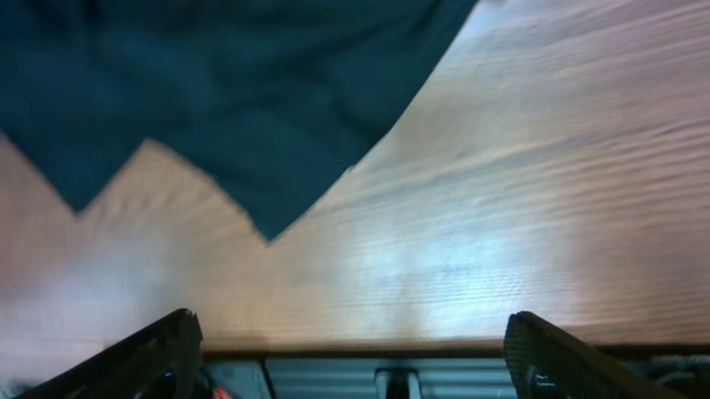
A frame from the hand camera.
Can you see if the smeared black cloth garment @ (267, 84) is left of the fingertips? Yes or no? Yes.
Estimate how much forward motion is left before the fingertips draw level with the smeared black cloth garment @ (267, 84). 26.2 centimeters.
